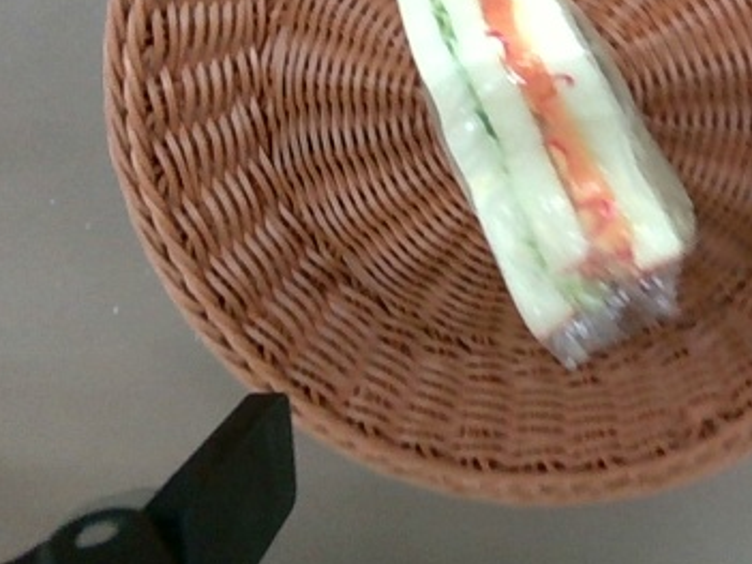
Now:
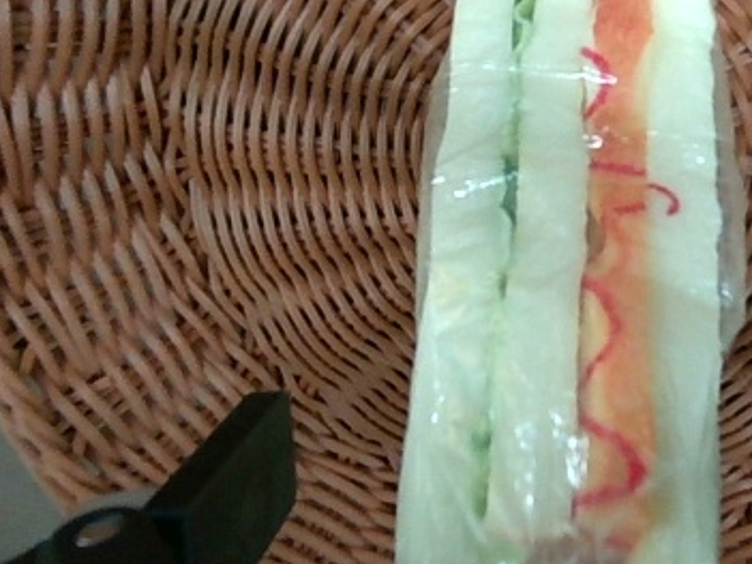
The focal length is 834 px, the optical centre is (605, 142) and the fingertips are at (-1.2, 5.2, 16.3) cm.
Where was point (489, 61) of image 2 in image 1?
[443, 68]
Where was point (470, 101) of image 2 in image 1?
[443, 93]
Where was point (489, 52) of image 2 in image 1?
[440, 64]
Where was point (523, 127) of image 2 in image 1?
[477, 90]
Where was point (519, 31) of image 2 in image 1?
[450, 44]
